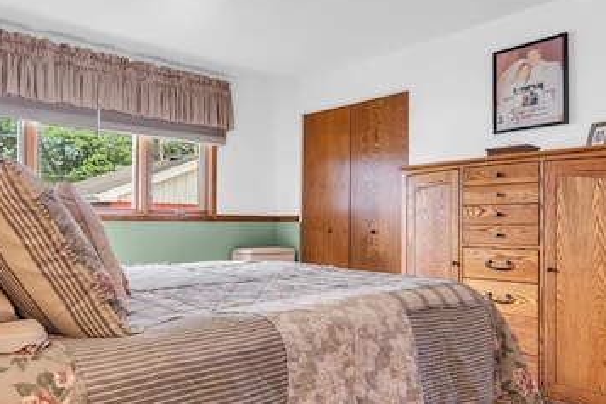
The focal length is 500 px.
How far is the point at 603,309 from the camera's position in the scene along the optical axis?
2568 millimetres

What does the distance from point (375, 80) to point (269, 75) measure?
1.12m

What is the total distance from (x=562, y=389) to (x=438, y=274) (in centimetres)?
91

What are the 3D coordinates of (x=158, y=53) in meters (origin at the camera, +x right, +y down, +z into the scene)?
(-1.22, -1.23, 4.13)

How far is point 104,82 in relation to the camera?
3.83 m

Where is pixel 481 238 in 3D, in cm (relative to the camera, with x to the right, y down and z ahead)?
(105, 22, 303)

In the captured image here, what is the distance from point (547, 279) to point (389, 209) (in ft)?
5.40

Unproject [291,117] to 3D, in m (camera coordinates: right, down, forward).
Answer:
(-0.14, -0.85, 5.11)

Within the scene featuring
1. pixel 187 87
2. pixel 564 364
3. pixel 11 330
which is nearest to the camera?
pixel 11 330

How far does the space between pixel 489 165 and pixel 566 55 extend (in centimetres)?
92

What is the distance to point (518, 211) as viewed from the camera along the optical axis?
2.89m

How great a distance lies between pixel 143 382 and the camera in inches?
36.4

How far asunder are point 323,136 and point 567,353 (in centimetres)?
283

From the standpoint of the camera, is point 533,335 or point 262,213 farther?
point 262,213

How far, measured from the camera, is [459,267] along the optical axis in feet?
10.2

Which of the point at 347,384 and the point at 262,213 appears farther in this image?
the point at 262,213

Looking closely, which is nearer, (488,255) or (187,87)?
(488,255)

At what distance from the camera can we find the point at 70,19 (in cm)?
338

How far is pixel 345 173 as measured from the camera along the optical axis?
460 cm

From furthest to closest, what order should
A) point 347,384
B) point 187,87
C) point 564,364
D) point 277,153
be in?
point 277,153 → point 187,87 → point 564,364 → point 347,384

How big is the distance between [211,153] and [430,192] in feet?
7.21

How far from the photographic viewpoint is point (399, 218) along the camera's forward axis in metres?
4.20

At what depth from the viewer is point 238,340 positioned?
3.72 feet
